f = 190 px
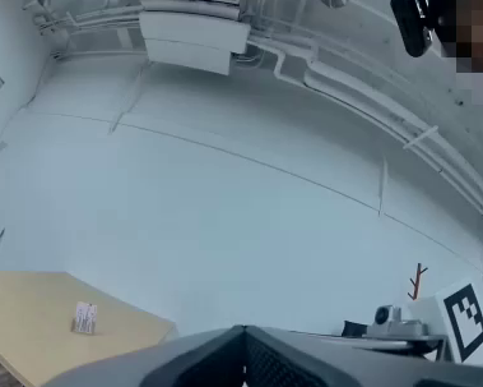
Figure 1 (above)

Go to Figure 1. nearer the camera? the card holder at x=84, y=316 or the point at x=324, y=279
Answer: The card holder at x=84, y=316
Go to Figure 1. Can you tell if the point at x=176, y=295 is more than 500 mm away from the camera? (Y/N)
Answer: Y
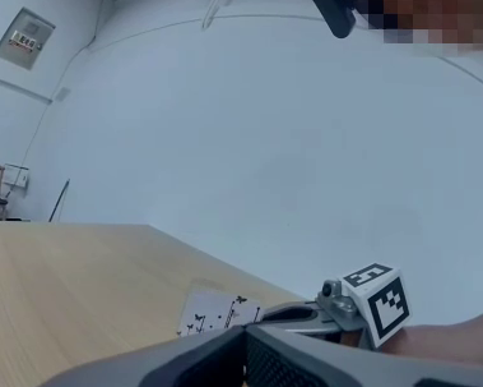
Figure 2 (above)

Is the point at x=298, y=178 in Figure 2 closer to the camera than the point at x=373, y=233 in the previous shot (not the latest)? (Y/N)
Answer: Y
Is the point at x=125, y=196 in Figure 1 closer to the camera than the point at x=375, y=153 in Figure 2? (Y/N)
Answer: N
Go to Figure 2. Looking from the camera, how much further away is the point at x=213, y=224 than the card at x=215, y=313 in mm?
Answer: About 638 mm
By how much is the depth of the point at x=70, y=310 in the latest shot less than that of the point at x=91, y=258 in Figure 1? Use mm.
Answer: 866 mm
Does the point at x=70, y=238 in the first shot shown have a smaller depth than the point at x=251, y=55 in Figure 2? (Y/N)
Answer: N
